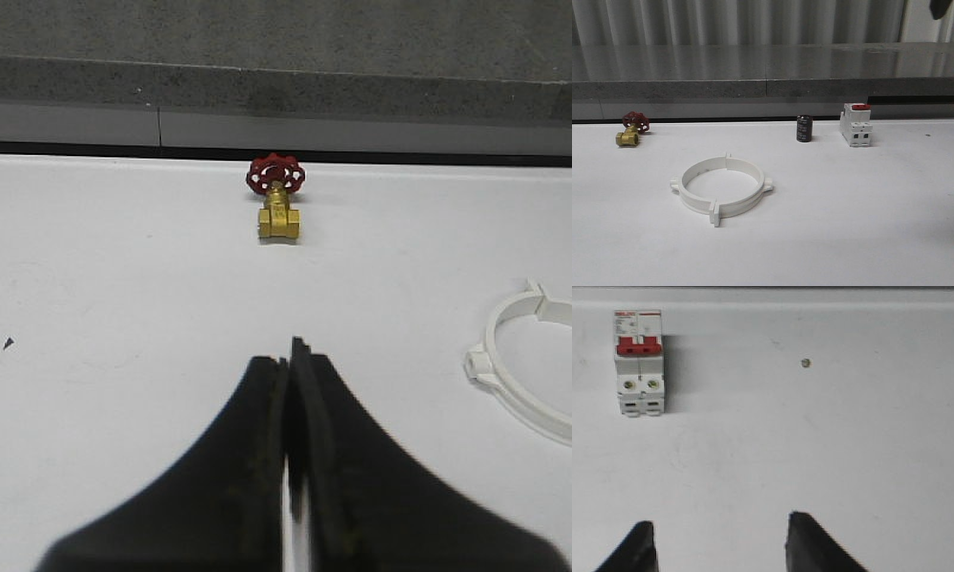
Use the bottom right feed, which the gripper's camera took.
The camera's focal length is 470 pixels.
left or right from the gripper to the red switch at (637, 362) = left
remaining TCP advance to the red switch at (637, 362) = 24.0 centimetres
